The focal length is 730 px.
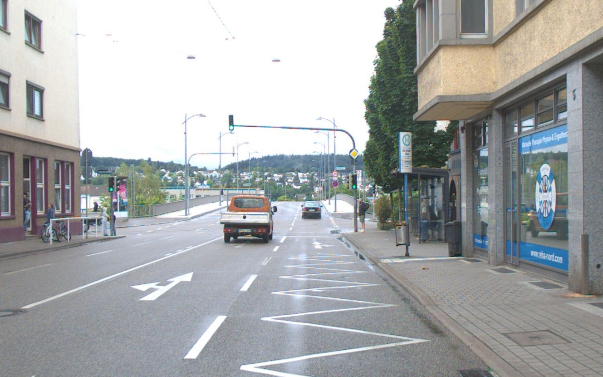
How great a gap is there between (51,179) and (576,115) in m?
29.7

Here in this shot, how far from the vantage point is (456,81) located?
54.3ft

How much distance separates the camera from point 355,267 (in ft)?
61.3

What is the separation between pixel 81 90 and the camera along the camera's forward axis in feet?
136

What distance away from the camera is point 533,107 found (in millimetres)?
17312

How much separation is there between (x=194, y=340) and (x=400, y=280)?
23.4ft

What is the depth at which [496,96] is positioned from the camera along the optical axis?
637 inches

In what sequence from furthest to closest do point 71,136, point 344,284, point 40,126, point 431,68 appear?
point 71,136 → point 40,126 → point 431,68 → point 344,284

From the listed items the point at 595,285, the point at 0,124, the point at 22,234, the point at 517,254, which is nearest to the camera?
the point at 595,285

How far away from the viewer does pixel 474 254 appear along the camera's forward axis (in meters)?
19.5

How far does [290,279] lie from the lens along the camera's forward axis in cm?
1545

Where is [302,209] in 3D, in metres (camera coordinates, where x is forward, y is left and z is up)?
(62.72, -0.10, -1.72)

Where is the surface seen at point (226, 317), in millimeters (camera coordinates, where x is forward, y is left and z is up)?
(10114, 1031, -1700)

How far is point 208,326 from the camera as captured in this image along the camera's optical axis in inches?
370

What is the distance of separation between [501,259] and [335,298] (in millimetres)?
5782

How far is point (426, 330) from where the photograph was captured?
30.1ft

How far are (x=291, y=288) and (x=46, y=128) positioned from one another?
25.6 metres

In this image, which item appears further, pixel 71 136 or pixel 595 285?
pixel 71 136

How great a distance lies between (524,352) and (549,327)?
1273 mm

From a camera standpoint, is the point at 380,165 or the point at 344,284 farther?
the point at 380,165

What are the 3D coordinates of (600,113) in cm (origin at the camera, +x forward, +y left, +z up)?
(1117, -461, 109)

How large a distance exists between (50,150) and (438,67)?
80.5ft

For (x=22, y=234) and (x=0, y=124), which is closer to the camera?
(x=0, y=124)
